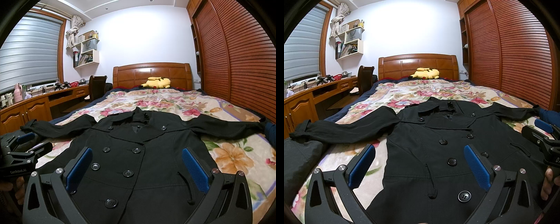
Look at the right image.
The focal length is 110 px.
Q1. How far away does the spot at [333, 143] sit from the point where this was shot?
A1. 22.4 cm

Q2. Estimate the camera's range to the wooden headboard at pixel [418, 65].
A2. 161.8 cm

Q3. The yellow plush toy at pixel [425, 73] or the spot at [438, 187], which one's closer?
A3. The spot at [438, 187]

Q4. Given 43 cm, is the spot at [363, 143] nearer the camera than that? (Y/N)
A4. Y

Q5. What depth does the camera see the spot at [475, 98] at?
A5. 65.7 cm

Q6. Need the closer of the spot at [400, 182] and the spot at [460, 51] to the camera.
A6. The spot at [400, 182]

